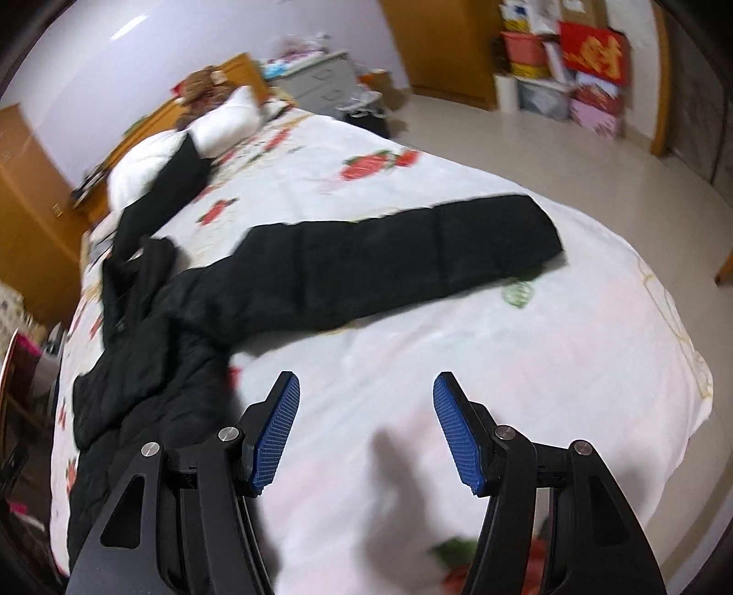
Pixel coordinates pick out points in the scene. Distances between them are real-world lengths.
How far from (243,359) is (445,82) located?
6.696ft

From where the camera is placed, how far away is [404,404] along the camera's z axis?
6.67 inches

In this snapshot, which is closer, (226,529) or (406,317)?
(226,529)

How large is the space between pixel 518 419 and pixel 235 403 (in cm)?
24.2

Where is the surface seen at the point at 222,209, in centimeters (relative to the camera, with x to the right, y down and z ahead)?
(-35.1, -24.1, 60.5)

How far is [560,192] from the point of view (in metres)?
0.823

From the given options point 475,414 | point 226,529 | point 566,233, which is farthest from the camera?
point 566,233

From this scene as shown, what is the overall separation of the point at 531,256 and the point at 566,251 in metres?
0.041

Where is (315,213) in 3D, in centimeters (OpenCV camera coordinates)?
(-7.8, -14.9, 42.5)

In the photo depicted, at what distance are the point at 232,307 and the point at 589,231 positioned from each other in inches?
14.33

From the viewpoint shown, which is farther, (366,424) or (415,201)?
(415,201)

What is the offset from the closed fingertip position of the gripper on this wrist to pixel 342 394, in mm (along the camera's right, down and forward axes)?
(-18, 30, 78)

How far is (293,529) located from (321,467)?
5.0 centimetres

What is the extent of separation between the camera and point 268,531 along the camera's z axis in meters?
0.141

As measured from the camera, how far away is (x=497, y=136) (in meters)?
1.125

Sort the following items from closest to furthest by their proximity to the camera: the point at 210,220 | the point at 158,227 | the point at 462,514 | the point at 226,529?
the point at 226,529 → the point at 462,514 → the point at 210,220 → the point at 158,227

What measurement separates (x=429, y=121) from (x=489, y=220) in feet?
5.133

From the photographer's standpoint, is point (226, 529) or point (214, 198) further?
point (214, 198)

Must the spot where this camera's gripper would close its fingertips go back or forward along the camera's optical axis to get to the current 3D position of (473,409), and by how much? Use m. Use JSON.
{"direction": "back", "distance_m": 0.042}

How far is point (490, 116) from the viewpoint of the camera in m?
1.257

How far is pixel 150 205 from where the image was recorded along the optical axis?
728 millimetres

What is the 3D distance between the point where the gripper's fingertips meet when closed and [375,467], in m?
0.061

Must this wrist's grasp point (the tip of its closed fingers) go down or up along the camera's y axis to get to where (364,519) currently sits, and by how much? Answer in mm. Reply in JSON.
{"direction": "down", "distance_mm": 85}

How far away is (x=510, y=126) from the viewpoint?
1151 mm

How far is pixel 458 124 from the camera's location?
4.213ft

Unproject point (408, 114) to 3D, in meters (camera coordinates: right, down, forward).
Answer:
(0.289, -1.266, 1.522)

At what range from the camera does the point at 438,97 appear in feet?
5.150
